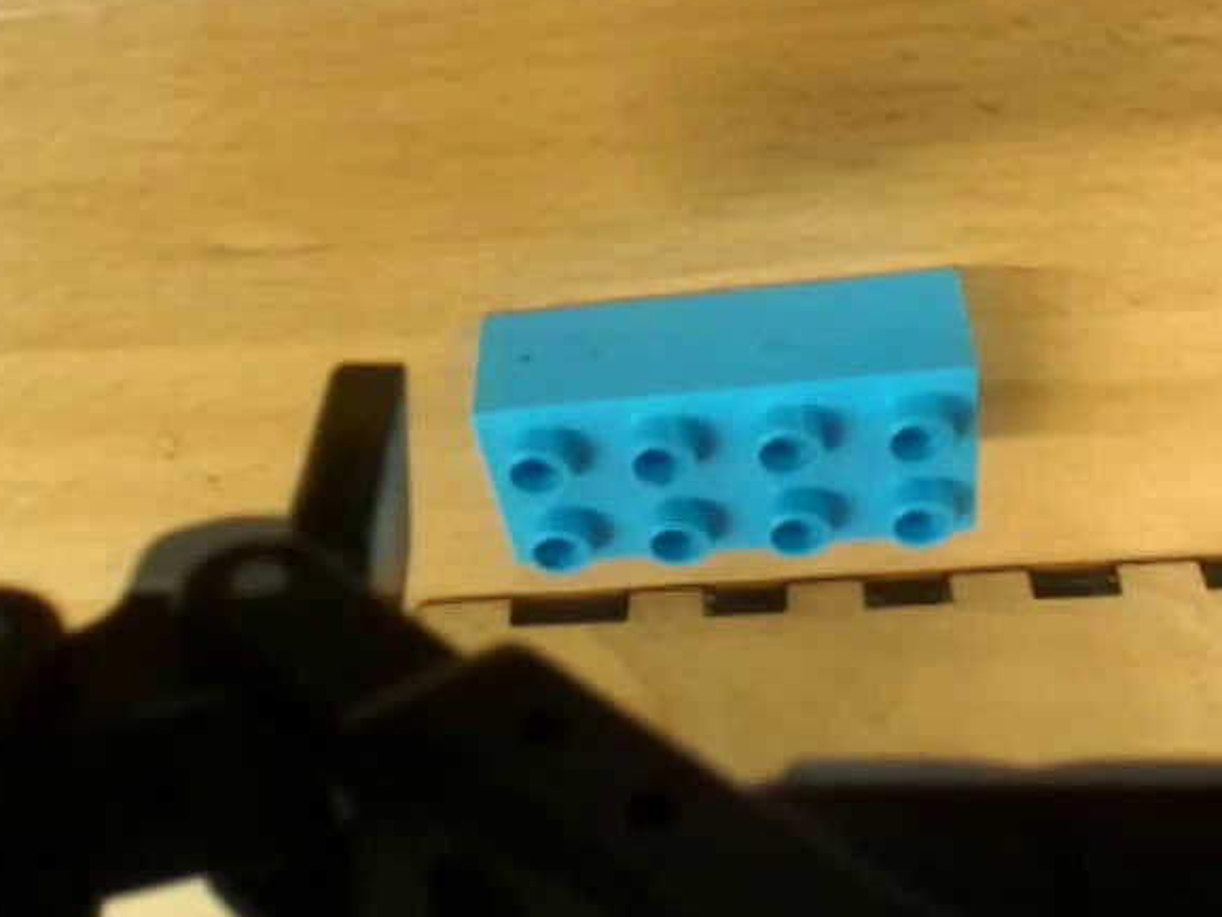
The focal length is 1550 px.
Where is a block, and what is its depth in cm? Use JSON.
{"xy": [710, 422], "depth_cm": 19.8}
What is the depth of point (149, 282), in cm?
21.0
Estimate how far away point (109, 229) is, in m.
0.20
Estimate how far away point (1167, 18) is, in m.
0.17
